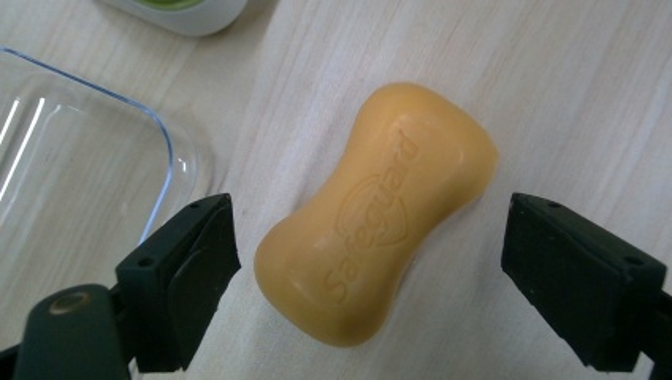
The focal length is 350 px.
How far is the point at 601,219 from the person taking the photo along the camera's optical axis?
13.1cm

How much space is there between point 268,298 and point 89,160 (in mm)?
102

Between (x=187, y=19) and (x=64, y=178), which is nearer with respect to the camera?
(x=187, y=19)

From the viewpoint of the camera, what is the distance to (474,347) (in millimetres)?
134

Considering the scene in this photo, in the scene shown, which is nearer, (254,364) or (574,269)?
(574,269)

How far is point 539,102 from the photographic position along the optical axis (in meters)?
0.134

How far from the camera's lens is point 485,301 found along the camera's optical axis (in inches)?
5.27

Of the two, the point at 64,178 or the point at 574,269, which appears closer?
the point at 574,269

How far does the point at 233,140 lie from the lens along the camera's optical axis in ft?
0.471

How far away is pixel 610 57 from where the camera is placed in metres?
0.132

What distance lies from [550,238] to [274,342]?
0.357 ft

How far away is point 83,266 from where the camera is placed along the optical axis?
14.6cm

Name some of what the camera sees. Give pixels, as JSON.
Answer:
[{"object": "clear plastic tray", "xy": [72, 149]}]

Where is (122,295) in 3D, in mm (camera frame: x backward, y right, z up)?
(-63, -40, -20)

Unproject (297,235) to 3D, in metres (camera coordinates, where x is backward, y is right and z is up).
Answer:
(-0.113, -0.013, -0.015)

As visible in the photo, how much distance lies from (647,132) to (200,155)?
0.578 feet

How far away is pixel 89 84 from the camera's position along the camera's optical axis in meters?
0.149

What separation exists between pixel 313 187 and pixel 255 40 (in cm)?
6.7
